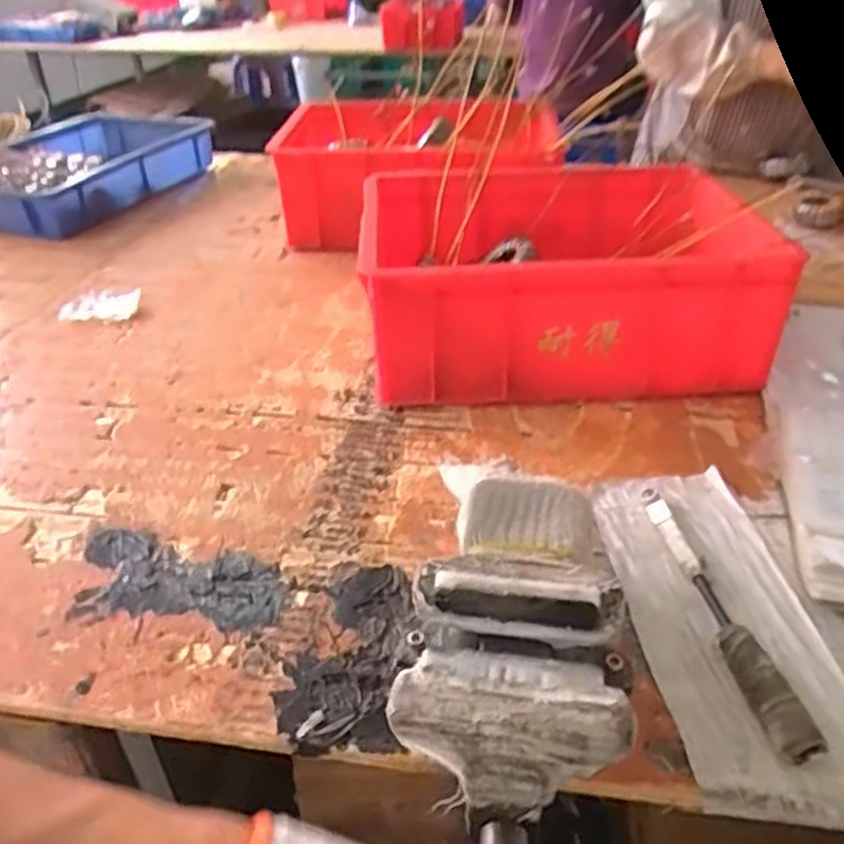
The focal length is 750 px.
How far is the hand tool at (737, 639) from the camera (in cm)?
51.9
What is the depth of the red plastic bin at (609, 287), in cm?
81.9
